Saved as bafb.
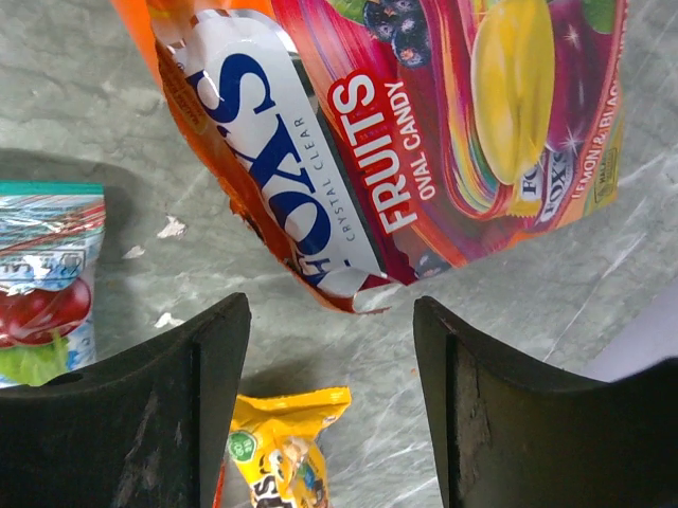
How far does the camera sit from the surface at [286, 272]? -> Around 169 mm.
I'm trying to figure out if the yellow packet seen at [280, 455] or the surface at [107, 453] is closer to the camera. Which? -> That's the surface at [107, 453].
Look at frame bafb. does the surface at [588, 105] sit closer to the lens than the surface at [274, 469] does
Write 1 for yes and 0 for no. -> 1
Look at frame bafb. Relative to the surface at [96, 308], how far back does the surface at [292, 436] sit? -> I'd say 27 mm.
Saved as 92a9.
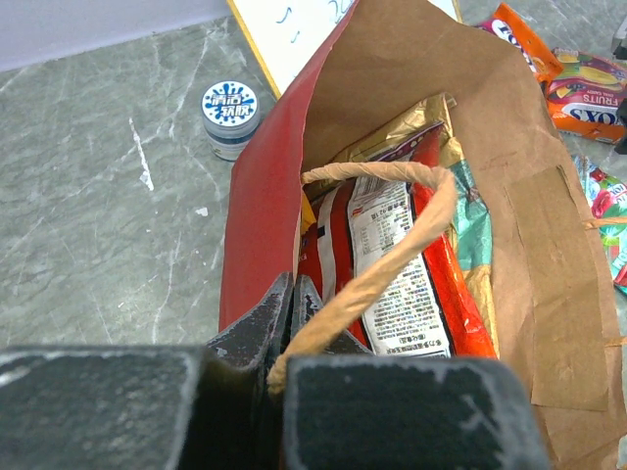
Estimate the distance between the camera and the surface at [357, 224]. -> I'd estimate 282 mm.
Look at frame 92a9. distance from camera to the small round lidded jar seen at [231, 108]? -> It's roughly 410 mm from the lens.
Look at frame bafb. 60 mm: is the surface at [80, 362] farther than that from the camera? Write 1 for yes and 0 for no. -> 1
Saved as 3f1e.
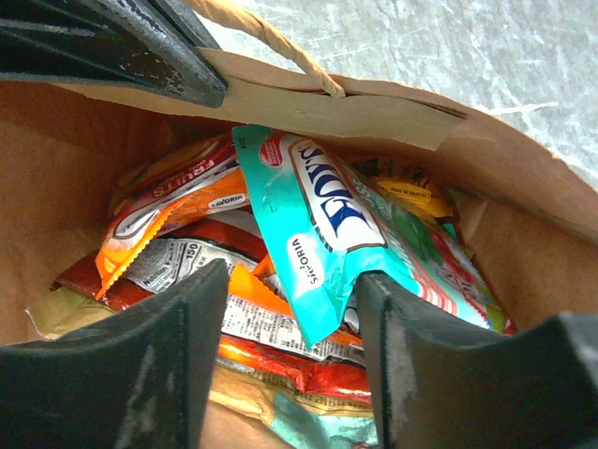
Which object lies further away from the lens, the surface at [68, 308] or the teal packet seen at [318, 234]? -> the surface at [68, 308]
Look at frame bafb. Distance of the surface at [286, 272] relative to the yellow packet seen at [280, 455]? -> Best guess: 82 mm.
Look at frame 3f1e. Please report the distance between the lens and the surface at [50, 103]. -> The camera is 205 mm from the surface at [50, 103].
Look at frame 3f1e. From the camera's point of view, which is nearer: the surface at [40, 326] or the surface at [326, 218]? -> the surface at [326, 218]
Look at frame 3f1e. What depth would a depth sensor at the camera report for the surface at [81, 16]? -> The camera is 92 mm from the surface at [81, 16].
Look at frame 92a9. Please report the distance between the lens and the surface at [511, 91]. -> Maybe 267 mm.
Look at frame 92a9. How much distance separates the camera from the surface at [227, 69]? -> Estimated at 509 mm.
